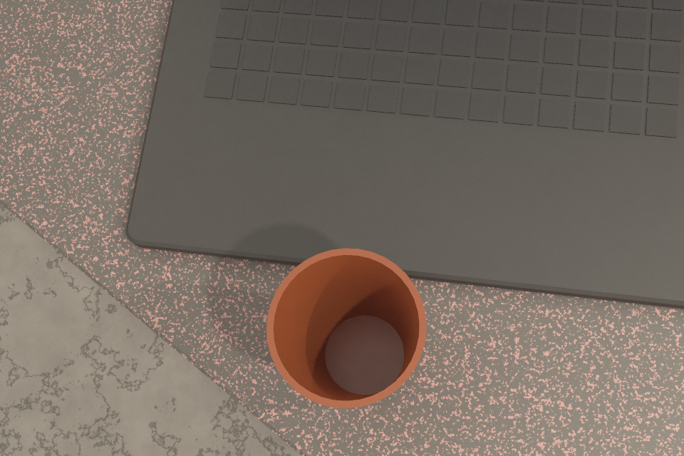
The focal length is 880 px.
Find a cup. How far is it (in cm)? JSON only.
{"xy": [346, 328], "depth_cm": 47.6}
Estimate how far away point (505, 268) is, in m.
0.467
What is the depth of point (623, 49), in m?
0.491
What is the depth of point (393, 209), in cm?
48.2
